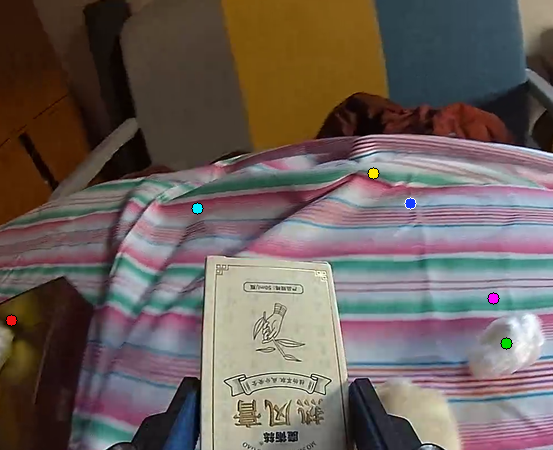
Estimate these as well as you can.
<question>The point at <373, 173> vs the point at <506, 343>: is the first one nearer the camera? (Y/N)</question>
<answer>N.</answer>
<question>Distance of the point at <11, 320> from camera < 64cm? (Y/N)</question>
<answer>Y.</answer>
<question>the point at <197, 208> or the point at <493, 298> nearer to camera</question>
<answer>point at <493, 298></answer>
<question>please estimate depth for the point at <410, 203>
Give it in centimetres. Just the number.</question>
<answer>36.3</answer>
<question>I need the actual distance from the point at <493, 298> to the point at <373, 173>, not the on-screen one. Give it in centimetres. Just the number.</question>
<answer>18.8</answer>
